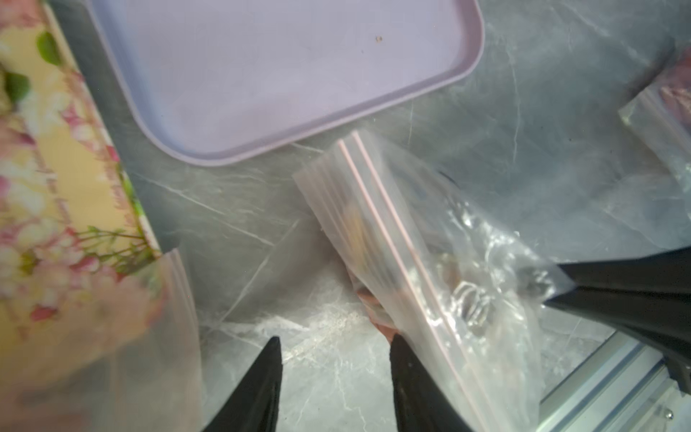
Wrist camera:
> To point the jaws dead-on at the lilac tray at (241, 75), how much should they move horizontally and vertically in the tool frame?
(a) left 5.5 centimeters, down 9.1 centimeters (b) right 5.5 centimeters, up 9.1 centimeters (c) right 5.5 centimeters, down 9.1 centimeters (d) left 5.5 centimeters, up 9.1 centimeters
d
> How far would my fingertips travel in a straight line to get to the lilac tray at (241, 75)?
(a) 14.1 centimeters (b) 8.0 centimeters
a
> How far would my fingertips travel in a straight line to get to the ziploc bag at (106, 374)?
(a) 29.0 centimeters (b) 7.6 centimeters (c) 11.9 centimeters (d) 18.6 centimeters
c
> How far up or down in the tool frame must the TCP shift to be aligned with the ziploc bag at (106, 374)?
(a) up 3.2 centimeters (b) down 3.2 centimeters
b
